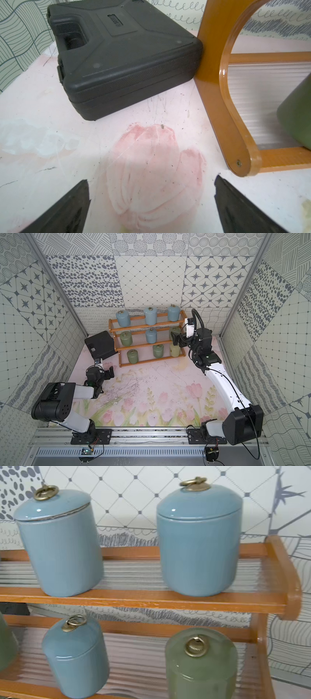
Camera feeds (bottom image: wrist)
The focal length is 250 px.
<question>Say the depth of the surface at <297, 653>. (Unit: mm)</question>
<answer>483</answer>
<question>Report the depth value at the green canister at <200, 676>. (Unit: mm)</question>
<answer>236</answer>
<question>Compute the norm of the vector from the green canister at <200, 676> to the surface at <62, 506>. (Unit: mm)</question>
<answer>197</answer>
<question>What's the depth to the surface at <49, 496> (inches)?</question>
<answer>8.9</answer>
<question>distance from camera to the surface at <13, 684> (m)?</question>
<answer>0.336</answer>
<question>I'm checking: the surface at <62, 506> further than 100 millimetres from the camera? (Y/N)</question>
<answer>Y.</answer>
